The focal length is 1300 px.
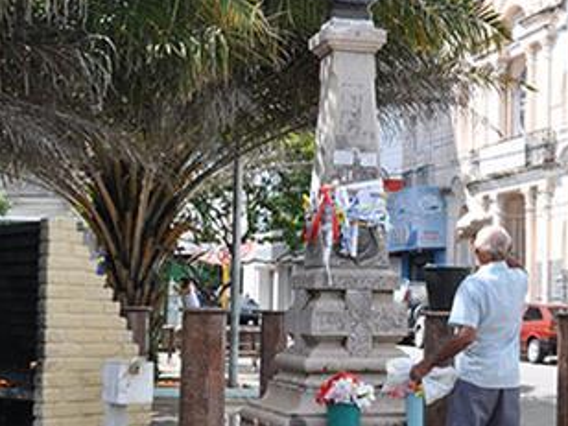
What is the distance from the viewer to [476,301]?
22.7 feet

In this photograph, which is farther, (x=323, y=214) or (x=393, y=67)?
(x=393, y=67)

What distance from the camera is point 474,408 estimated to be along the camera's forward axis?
706cm

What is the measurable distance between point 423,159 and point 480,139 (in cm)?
478

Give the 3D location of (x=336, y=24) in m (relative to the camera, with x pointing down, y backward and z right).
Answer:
(-1.47, -10.17, 0.41)

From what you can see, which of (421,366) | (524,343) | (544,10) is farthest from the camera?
(544,10)

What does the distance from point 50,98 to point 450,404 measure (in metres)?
4.43

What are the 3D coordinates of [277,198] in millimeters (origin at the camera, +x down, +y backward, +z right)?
(-347, -30647, -150)

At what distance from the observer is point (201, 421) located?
25.5 ft

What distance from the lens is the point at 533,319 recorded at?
27641mm

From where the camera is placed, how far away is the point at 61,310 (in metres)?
7.13

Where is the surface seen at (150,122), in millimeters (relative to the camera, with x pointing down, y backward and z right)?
(-844, -12210, -1246)

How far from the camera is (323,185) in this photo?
1012 centimetres

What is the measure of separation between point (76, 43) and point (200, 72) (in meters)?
1.34

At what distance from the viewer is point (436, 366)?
23.5ft

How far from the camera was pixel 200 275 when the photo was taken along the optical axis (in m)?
40.7

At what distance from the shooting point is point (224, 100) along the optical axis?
14146 mm

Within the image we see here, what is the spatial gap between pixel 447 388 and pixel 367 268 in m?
2.85

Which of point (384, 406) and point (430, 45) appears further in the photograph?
point (430, 45)

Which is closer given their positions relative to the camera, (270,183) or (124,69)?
(124,69)

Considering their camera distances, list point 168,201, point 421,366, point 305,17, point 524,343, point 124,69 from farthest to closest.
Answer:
point 524,343 → point 168,201 → point 305,17 → point 124,69 → point 421,366

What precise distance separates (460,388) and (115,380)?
6.11ft

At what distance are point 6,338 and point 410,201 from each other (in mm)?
34936
